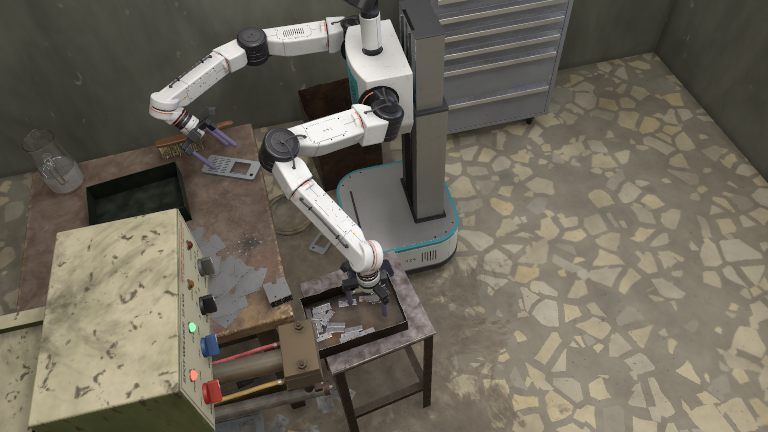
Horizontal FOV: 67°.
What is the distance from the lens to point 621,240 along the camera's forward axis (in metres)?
2.70

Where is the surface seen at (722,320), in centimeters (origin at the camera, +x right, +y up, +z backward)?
(141.9, -43.8, -242.6)

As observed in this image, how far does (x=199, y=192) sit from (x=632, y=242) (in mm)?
1931

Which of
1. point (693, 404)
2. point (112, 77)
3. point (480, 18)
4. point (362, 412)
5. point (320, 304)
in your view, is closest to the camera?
point (320, 304)

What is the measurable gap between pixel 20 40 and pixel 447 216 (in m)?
2.06

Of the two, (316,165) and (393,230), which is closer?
(393,230)

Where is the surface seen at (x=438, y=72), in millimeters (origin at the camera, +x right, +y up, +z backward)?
(180, 474, -1912)

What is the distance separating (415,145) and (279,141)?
0.67 meters

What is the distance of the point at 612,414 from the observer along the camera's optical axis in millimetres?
2210

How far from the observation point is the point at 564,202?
9.358ft

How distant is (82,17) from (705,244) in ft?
9.83

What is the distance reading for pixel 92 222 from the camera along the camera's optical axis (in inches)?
73.88

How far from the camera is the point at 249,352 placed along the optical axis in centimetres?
129.8

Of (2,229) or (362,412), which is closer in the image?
(362,412)

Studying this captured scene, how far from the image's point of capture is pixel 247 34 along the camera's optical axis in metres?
2.03

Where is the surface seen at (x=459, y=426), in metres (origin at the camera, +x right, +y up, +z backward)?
(0.288, -0.804, -2.210)

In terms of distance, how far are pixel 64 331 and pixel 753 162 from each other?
10.285ft

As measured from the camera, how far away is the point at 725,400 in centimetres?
222.2

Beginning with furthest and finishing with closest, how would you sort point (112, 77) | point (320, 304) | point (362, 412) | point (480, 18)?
point (112, 77) > point (480, 18) > point (362, 412) > point (320, 304)

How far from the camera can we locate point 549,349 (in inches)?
93.86

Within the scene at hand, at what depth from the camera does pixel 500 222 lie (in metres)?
2.80

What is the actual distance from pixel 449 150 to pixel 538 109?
0.51 m

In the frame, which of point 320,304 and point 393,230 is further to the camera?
point 393,230
